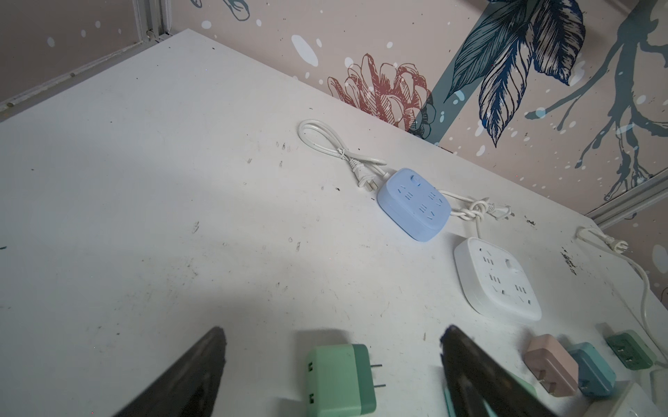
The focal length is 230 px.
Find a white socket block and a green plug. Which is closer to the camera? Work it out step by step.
White socket block: pixel (497, 288), depth ≈ 28.6 cm
Green plug: pixel (339, 381), depth ≈ 16.6 cm
Depths: 16.6 < 28.6
Answer: green plug
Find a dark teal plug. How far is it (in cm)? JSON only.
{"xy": [597, 377], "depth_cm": 27.0}
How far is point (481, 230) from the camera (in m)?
0.413
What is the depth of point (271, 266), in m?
0.226
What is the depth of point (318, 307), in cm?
22.0
